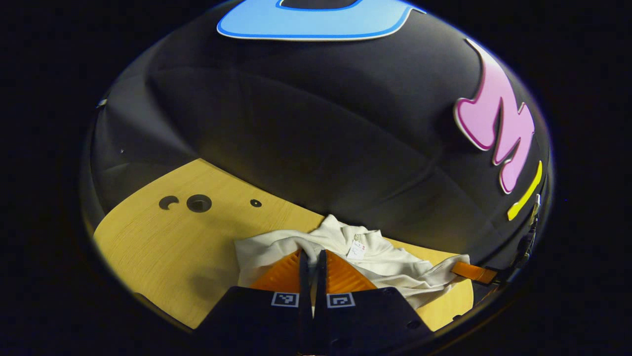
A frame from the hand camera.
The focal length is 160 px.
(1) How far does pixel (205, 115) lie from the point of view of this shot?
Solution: 20.7cm
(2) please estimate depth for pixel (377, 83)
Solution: 13.6cm
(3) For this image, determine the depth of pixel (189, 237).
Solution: 18.4cm
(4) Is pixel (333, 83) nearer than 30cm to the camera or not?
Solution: yep
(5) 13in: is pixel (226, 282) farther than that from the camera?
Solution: nope
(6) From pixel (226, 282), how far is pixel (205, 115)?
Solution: 30.8cm
